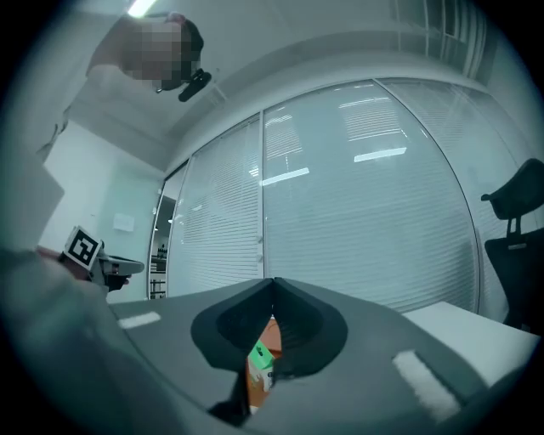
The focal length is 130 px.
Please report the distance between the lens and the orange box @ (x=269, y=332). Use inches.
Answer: Estimated at 12 inches.
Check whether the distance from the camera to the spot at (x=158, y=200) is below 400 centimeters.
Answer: yes
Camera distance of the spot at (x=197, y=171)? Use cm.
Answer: Close to 122 centimeters.
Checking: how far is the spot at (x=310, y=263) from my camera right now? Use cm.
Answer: Around 52 centimeters.
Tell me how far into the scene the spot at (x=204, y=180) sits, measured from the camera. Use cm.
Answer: I'd say 109 centimeters.
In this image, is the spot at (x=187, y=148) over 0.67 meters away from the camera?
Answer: yes
